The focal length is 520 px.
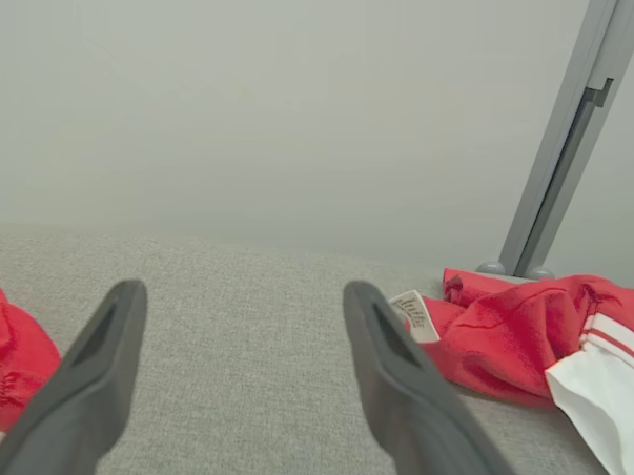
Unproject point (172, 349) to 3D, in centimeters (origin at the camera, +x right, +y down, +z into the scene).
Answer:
(-8.6, 6.7, 29.8)

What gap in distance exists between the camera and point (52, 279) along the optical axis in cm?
35.7

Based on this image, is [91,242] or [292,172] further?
[292,172]

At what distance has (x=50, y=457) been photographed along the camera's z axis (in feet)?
0.20

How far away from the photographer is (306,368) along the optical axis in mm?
298

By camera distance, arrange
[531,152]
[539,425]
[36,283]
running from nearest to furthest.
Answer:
1. [539,425]
2. [36,283]
3. [531,152]

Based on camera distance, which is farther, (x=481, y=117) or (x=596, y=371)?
(x=481, y=117)

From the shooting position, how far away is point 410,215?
29.32 inches

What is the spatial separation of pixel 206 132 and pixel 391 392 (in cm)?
66.6

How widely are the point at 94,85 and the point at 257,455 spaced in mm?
602

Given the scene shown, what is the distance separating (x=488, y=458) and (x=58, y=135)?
0.77m

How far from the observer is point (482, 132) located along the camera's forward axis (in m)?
0.69

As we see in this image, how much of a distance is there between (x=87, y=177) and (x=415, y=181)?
1.540ft

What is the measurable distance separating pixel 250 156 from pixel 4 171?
1.242 ft

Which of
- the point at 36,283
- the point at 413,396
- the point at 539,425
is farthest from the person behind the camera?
the point at 36,283

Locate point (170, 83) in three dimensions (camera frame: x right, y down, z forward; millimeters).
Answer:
(-193, -203, 675)

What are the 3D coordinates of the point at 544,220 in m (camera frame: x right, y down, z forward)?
(0.311, -0.023, 0.755)

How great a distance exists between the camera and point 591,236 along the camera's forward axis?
2.485 feet

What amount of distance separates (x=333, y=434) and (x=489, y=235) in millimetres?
560

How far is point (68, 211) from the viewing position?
29.95 inches

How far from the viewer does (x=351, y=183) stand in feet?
2.38

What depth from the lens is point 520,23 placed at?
0.64 m

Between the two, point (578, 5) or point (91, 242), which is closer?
point (91, 242)
